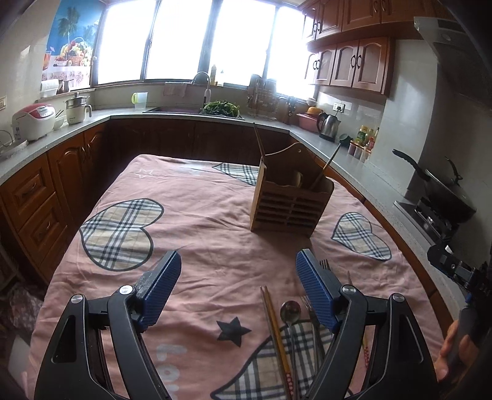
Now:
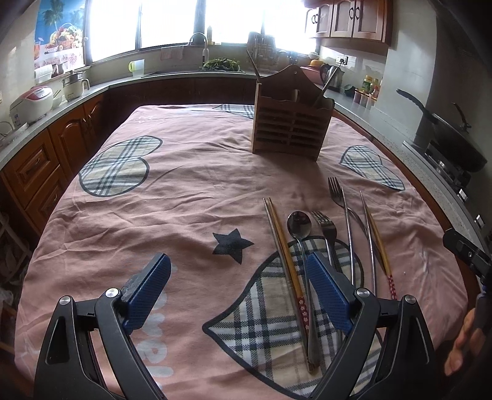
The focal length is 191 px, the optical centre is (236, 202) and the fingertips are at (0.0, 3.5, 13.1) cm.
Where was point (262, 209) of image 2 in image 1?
[259, 297]
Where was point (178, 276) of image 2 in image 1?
[188, 356]
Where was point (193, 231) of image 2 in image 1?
[199, 319]
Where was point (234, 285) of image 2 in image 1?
[234, 363]
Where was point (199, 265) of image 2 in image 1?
[205, 348]
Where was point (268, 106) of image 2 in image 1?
[271, 191]
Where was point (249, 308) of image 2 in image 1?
[247, 381]
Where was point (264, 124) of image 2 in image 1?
[265, 207]
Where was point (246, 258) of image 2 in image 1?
[244, 343]
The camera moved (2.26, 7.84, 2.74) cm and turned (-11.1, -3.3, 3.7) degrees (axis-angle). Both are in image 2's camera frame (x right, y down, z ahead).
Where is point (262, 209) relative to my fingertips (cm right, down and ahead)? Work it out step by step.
In image 1: (259, 297)
Lens distortion: too large to triangulate
Depth by eye ≈ 25.3 cm
Right of the camera = (x − centre x) × depth ÷ focal length = (262 − 236) × 25.3 ÷ 191 = 3.4 cm
Down from the camera = (y − centre y) × depth ÷ focal length = (209 − 202) × 25.3 ÷ 191 = 0.9 cm
From the fingertips = (right, down, depth) − fingertips = (3.4, 0.9, 25.3) − (0.0, 3.5, 13.1) = (3.4, -2.6, 12.2) cm
Between the fingers? no
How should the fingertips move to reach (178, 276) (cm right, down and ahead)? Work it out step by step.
In image 1: (188, 356)
Lens distortion: too large to triangulate
Depth by eye ≈ 17.5 cm
Right of the camera ≈ -5.8 cm
Down from the camera ≈ 7.5 cm
From the fingertips = (right, down, depth) − fingertips = (-5.8, 7.5, 17.5) − (0.0, 3.5, 13.1) = (-5.8, 4.0, 4.4) cm
Between the fingers? no
